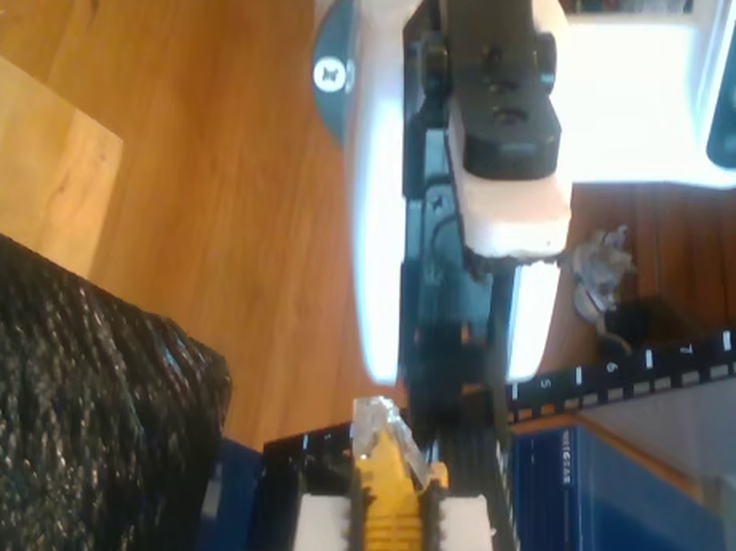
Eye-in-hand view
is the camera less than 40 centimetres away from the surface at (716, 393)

No.

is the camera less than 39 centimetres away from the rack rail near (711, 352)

No.

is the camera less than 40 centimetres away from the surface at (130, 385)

No.

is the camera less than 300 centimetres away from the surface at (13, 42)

Yes.

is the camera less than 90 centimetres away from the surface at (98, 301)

Yes.

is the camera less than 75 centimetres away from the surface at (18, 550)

Yes.

